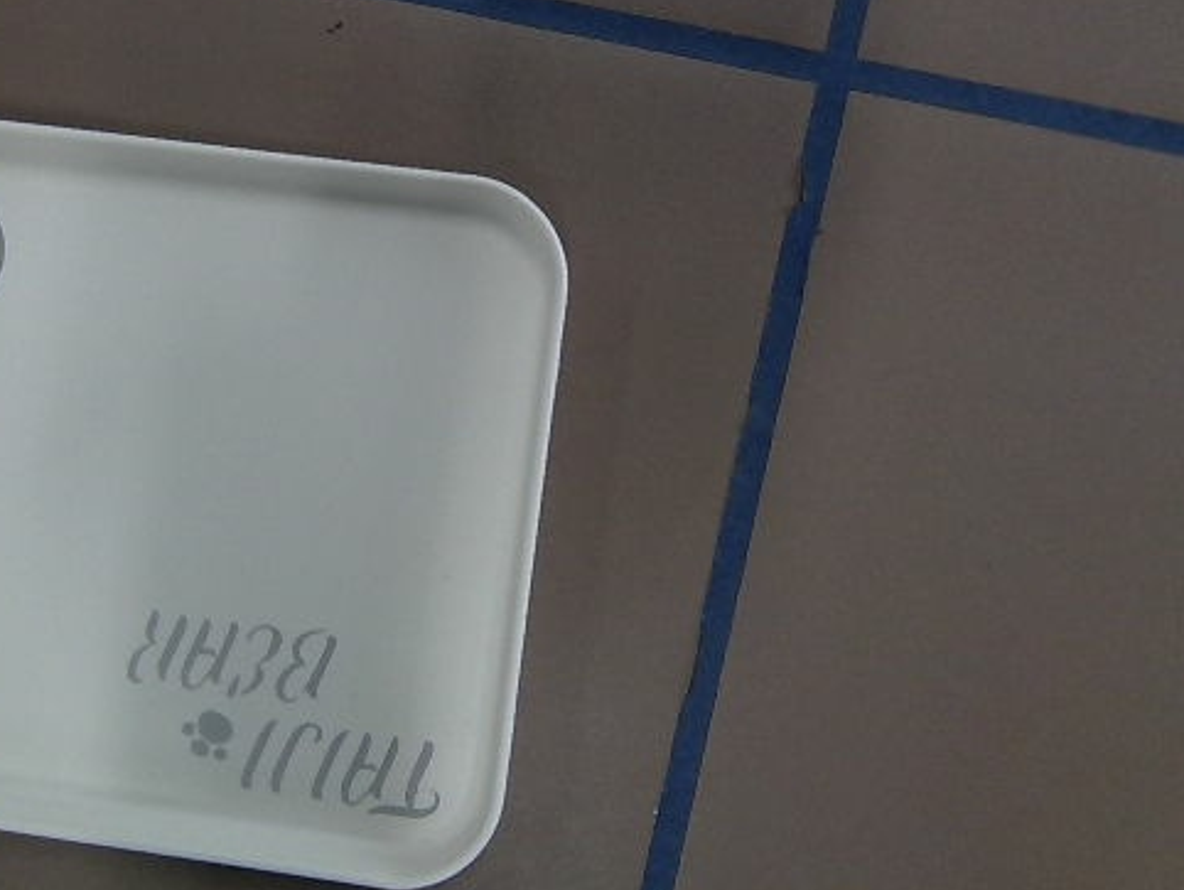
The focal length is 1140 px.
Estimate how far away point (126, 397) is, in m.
0.368
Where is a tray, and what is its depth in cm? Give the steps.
Pixel: (97, 468)
Edges: (34, 833), (116, 137)
Size in pixels = √((116 - 34)² + (833 - 137)²) = 701 px
Physical size ≈ 22.4 cm
Depth = focal length × physical size / size in pixels = 1140 × 22.4 / 701 = 36.4 cm
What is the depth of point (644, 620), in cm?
36.0
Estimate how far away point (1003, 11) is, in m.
0.358
